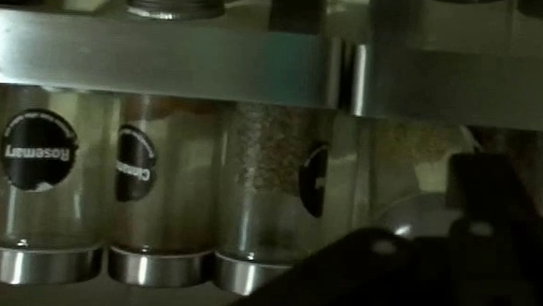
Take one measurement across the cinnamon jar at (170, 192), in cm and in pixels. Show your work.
Physical span ≈ 4.0 cm
Edge pixels: (115, 188), (216, 196)
Span in pixels = √((216 - 115)² + (196 - 188)²) = 101 px
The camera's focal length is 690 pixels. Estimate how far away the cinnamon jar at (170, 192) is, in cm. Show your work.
Distance = focal length · physical span / span in pixels = 690 · 4.0 / 101 = 27.3 cm
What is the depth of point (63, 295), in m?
0.31
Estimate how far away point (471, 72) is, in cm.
23.4
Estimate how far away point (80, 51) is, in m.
0.23
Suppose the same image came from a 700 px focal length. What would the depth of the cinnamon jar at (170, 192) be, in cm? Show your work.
Distance = focal length · physical span / span in pixels = 700 · 4.0 / 101 = 27.7 cm
